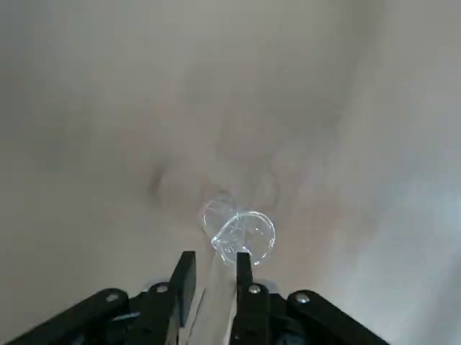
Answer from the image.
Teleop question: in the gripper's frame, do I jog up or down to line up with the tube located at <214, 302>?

Move the gripper down.

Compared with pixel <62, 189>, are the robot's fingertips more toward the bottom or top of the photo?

The robot's fingertips are nearer the bottom of the photo than pixel <62, 189>.

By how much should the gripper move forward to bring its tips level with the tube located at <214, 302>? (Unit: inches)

About 4.8 in.

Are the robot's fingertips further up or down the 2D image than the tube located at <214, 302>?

The robot's fingertips are further up in the 2D image.

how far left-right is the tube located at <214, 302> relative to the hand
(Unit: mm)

Roughly 12 mm to the left.

